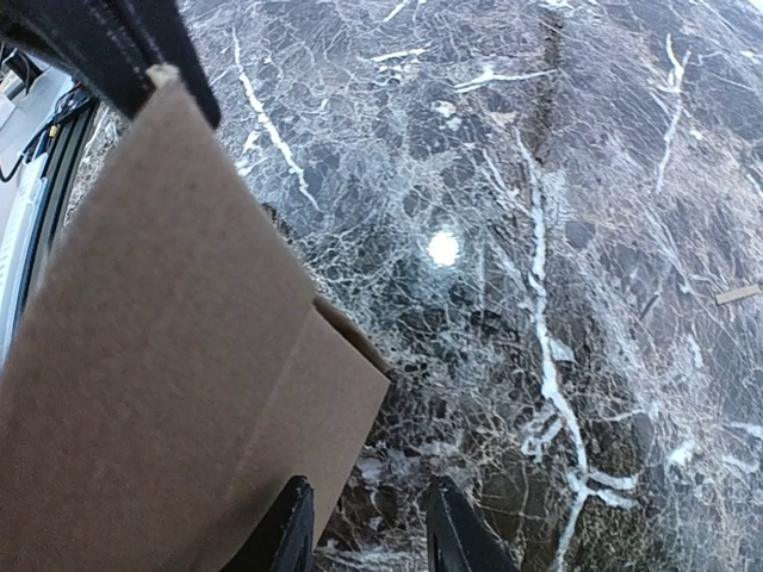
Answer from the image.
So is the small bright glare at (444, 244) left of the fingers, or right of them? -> right
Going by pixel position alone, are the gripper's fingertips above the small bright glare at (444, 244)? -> no
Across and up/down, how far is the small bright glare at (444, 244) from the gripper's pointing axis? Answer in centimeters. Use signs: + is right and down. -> 3.5, -2.1
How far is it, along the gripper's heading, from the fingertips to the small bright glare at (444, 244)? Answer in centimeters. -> 12.3
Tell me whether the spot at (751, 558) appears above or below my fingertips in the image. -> below
